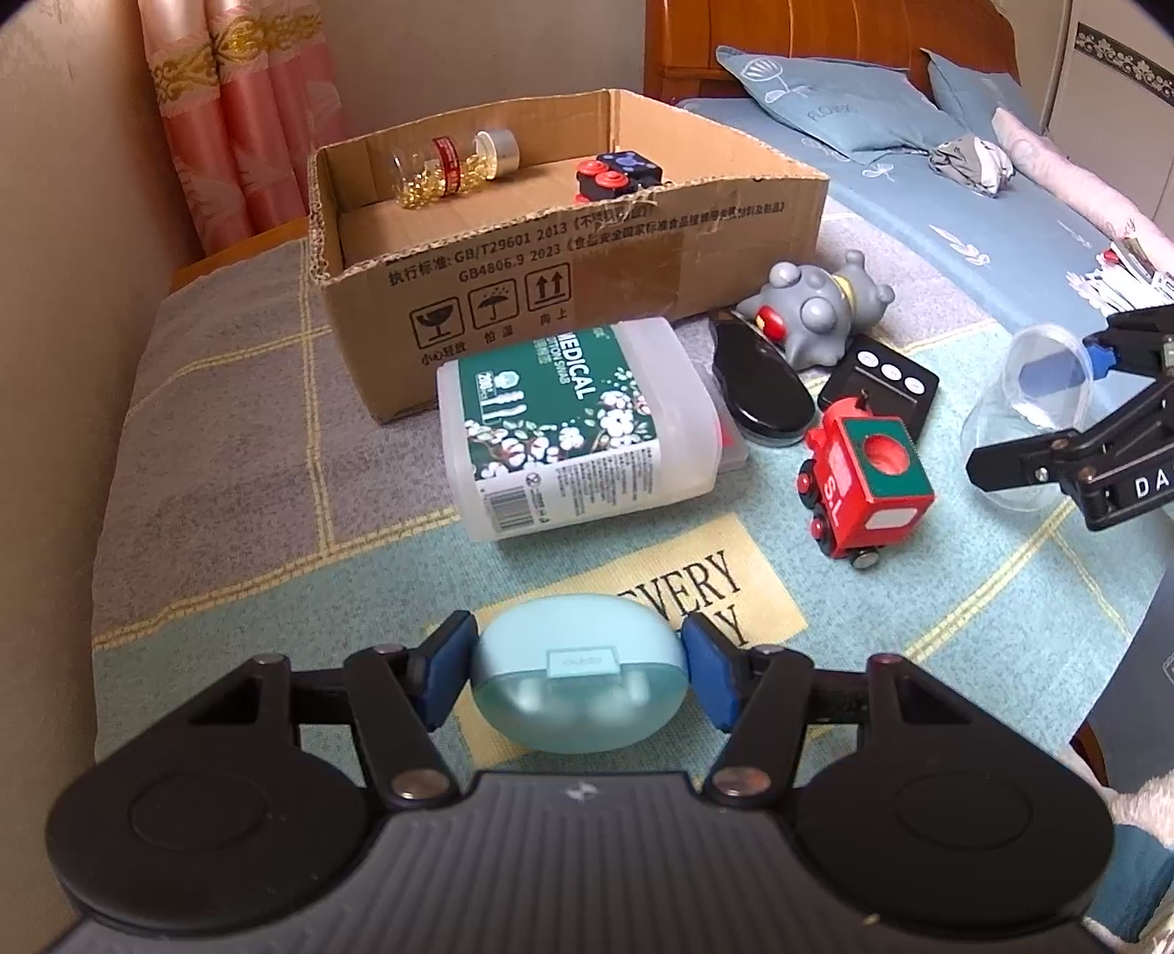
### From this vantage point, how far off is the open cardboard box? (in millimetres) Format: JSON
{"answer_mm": 204}

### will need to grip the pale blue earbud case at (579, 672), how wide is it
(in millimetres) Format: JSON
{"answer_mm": 53}

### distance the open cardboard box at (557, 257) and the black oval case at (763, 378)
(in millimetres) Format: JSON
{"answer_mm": 104}

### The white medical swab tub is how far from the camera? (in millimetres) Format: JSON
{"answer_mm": 157}

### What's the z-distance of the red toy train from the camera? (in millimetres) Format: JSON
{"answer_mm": 152}

